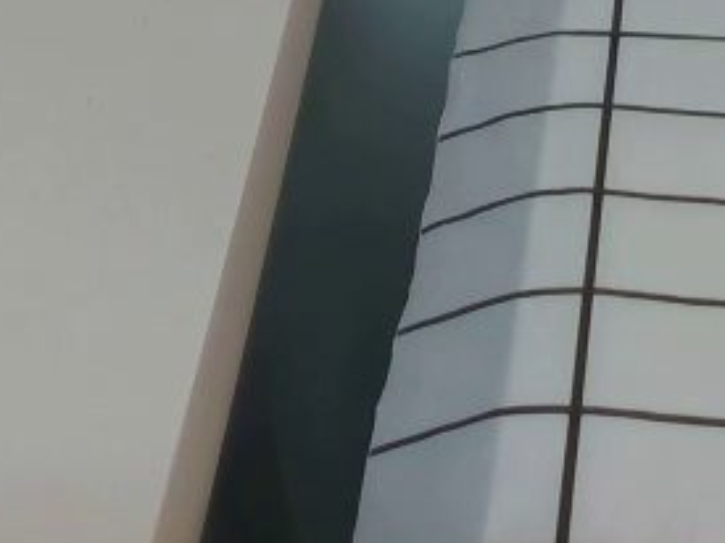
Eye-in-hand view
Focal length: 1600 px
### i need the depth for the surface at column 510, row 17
43.9 cm

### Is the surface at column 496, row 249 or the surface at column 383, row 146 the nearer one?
the surface at column 496, row 249

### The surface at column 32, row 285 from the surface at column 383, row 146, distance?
25.7 cm

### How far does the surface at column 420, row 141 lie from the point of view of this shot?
59.9 cm

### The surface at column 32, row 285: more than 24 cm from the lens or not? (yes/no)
yes

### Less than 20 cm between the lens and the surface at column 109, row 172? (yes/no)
no

